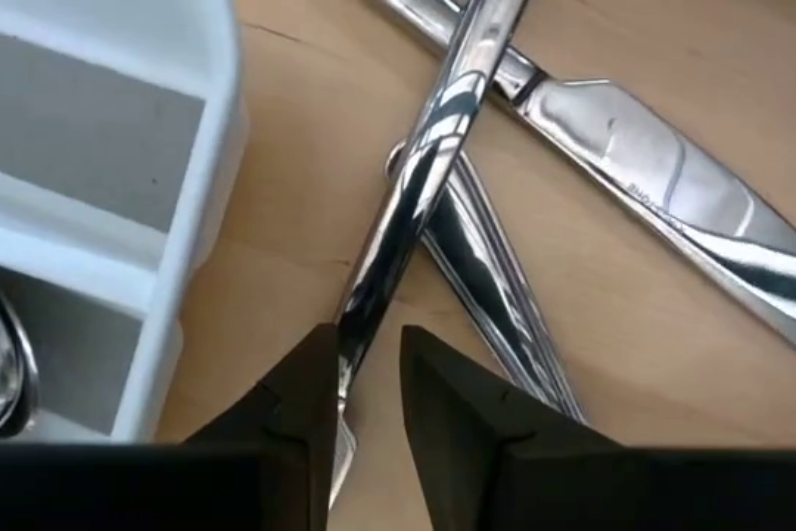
left or right from the gripper to the knife at (655, 155) ... right
fingertip move to the slim shiny handle at (358, 319) (mm) ... 3 left, then 2 up, then 9 forward
Wrist-cam up/down from the tool axis toward the knife at (655, 155) ... up
